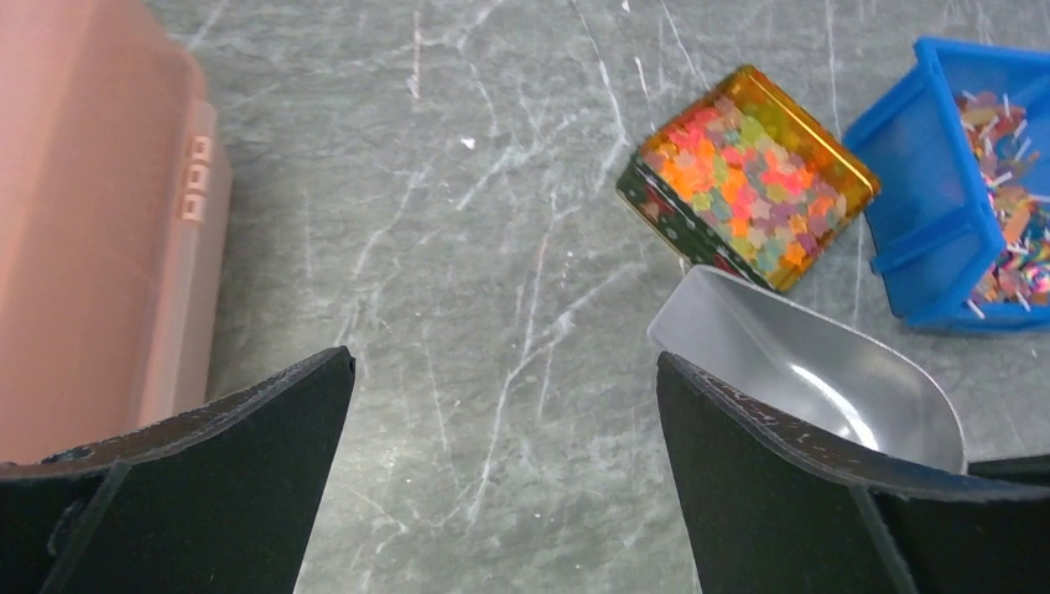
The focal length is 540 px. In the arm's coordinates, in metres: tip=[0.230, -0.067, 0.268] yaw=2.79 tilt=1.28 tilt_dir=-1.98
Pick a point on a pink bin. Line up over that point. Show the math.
Pink bin: at (114, 163)
Where the gripper would land: (451, 457)
Gap right in the picture ~ -0.179 m
Gap up in the picture ~ 0.116 m
Picture right, in the arm's axes = (cos(yaw), sin(yaw)) = (cos(2.79), sin(2.79)) = (-0.939, 0.344)
Picture up, in the arm's axes = (-sin(yaw), cos(yaw)) = (-0.344, -0.939)
Move = gap right * picture right + gap up * picture up = -0.179 * (-0.939, 0.344) + 0.116 * (-0.344, -0.939) = (0.128, -0.170) m
Target = tip + move = (0.230, -0.067) + (0.128, -0.170) = (0.358, -0.237) m
Distance to move = sqrt(0.128**2 + (-0.170)**2) = 0.213 m
Lined up already (within 0.02 m)? 0.213 >= 0.02, so no
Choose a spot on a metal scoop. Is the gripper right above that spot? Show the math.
Metal scoop: at (800, 361)
Where the gripper would land: (451, 457)
Gap right in the picture ~ 0.159 m
Gap up in the picture ~ 0.032 m
Picture right, in the arm's axes = (cos(yaw), sin(yaw)) = (cos(2.79), sin(2.79)) = (-0.939, 0.344)
Picture up, in the arm's axes = (-sin(yaw), cos(yaw)) = (-0.344, -0.939)
Move = gap right * picture right + gap up * picture up = 0.159 * (-0.939, 0.344) + 0.032 * (-0.344, -0.939) = (-0.160, 0.025) m
Target = tip + move = (0.230, -0.067) + (-0.160, 0.025) = (0.070, -0.042) m
Distance to move = sqrt((-0.160)**2 + 0.025**2) = 0.162 m
Lined up (within 0.02 m)? 0.162 >= 0.02, so no
